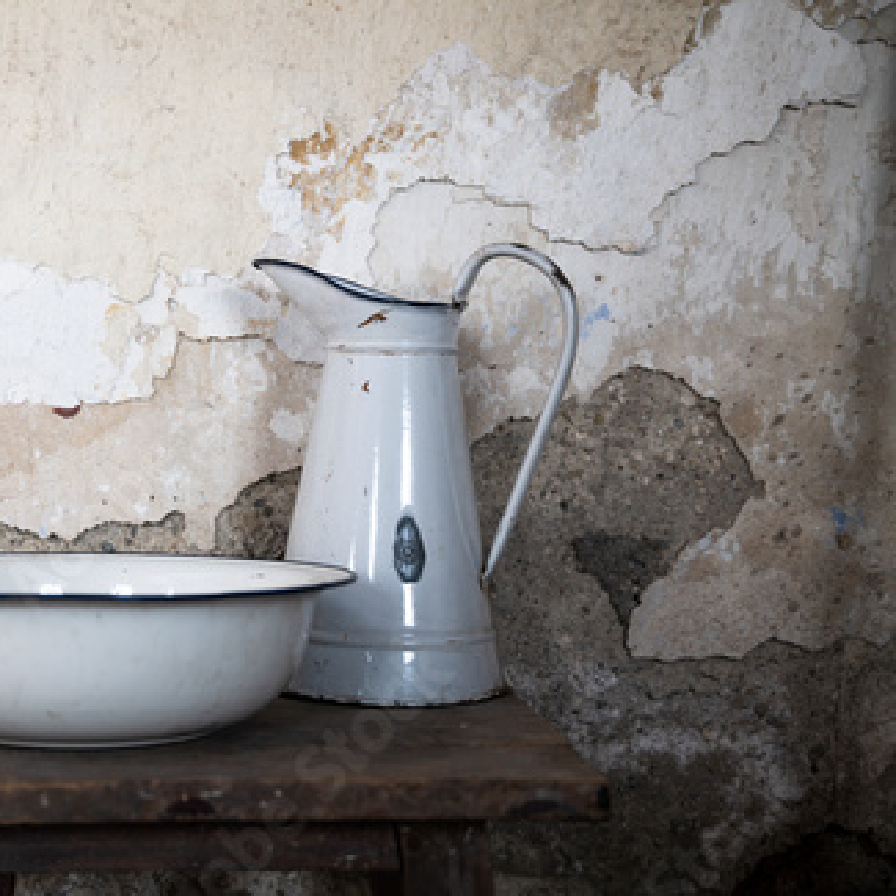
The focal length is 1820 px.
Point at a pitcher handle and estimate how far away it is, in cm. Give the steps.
Position in the image: (555, 381)
Edges: (486, 580), (527, 246)
Size in pixels = √((527 - 486)² + (580 - 246)²) = 337 px
Actual size ≈ 27.7 cm
Distance from the camera = focal length × actual size / size in pixels = 1820 × 27.7 / 337 = 149.6 cm
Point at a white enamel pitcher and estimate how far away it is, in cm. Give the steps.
Position in the image: (403, 492)
Edges: (398, 701), (403, 299)
Size in pixels = √((403 - 398)² + (701 - 299)²) = 402 px
Actual size ≈ 32.5 cm
Distance from the camera = focal length × actual size / size in pixels = 1820 × 32.5 / 402 = 147.1 cm
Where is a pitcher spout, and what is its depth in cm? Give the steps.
Position in the image: (362, 310)
Edges: (255, 266), (453, 340)
Size in pixels = √((453 - 255)² + (340 - 266)²) = 211 px
Actual size ≈ 17.3 cm
Distance from the camera = focal length × actual size / size in pixels = 1820 × 17.3 / 211 = 149.2 cm
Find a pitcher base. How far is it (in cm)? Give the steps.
Position in the image: (398, 676)
Edges: (293, 676), (503, 676)
Size in pixels = 503 - 293 = 210 px
Actual size ≈ 16.7 cm
Distance from the camera = focal length × actual size / size in pixels = 1820 × 16.7 / 210 = 144.7 cm
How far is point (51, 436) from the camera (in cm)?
165.7
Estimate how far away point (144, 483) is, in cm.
165.8
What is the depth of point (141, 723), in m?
1.272
